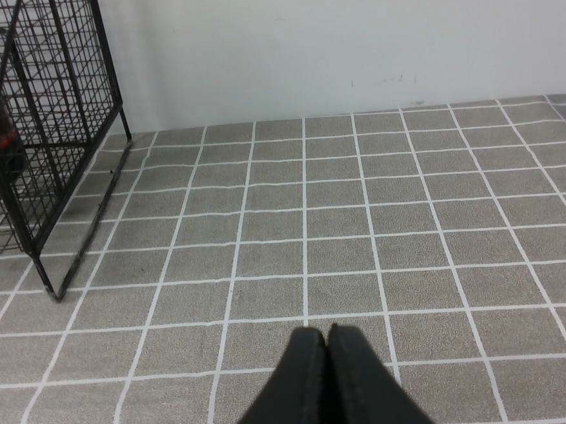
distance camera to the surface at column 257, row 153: 54.4 centimetres.
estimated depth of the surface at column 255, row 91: 57.9 centimetres.
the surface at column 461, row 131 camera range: 53.8 centimetres.
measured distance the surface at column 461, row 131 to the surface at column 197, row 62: 25.5 centimetres.
